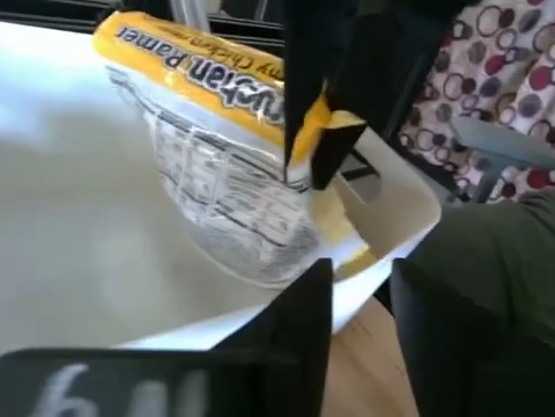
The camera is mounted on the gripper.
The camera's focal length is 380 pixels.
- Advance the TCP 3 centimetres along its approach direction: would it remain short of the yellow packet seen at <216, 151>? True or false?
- True
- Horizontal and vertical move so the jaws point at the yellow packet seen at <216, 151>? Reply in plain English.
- The move is 5.7 centimetres left and 2.7 centimetres up.
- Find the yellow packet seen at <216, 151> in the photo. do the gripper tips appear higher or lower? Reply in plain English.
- In the photo, the gripper tips appear lower than the yellow packet seen at <216, 151>.
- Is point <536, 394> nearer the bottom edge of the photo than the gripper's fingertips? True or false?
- True.
